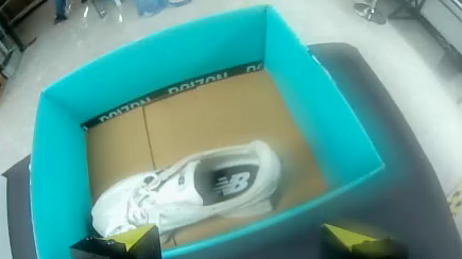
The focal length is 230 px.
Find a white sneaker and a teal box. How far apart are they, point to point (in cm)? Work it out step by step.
White sneaker: pixel (226, 182), depth ≈ 29.5 cm
Teal box: pixel (193, 49), depth ≈ 33.1 cm
Difference in the image plane ≈ 21.1 cm
Depth difference = 33.1 - 29.5 = 3.6 cm
Straight-line distance = sqrt(difference in the image plane^2 + depth difference^2) = sqrt(21.1^2 + 3.6^2) = 21.4 cm
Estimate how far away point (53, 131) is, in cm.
26.8
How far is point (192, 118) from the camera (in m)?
0.392
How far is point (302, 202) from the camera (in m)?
0.332
